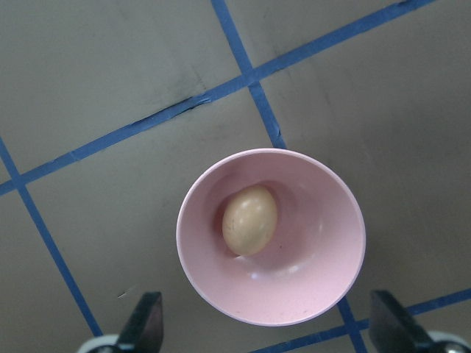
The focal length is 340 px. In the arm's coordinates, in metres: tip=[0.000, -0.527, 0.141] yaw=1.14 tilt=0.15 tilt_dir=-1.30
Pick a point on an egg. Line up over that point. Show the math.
Egg: at (251, 219)
Going straight down, the gripper lands at: (269, 223)
Gap right in the picture ≈ -0.014 m
Gap up in the picture ≈ 0.004 m
Picture right, in the arm's axes = (cos(yaw), sin(yaw)) = (cos(1.14), sin(1.14)) = (0.418, 0.909)
Picture up, in the arm's axes = (-sin(yaw), cos(yaw)) = (-0.909, 0.418)
Move = gap right × picture right + gap up × picture up = -0.014 × (0.418, 0.909) + 0.004 × (-0.909, 0.418) = (-0.009, -0.011) m
Goal = tip + move = (0.000, -0.527) + (-0.009, -0.011) = (-0.009, -0.538) m
Length of the move = √((-0.009)² + (-0.011)²) = 0.014 m
Lined up before the move (within 0.02 m)? 0.014 < 0.02, so yes
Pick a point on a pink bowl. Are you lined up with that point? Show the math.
Pink bowl: at (324, 279)
Going straight down, the gripper lands at: (269, 223)
Gap right in the picture ≈ 0.042 m
Gap up in the picture ≈ -0.042 m
Picture right, in the arm's axes = (cos(yaw), sin(yaw)) = (cos(1.14), sin(1.14)) = (0.418, 0.909)
Picture up, in the arm's axes = (-sin(yaw), cos(yaw)) = (-0.909, 0.418)
Move = gap right × picture right + gap up × picture up = 0.042 × (0.418, 0.909) + (-0.042) × (-0.909, 0.418) = (0.056, 0.021) m
Goal = tip + move = (0.000, -0.527) + (0.056, 0.021) = (0.056, -0.506) m
Length of the move = √(0.056² + 0.021²) = 0.060 m
Lined up (within 0.02 m)? 0.060 ≥ 0.02, so no
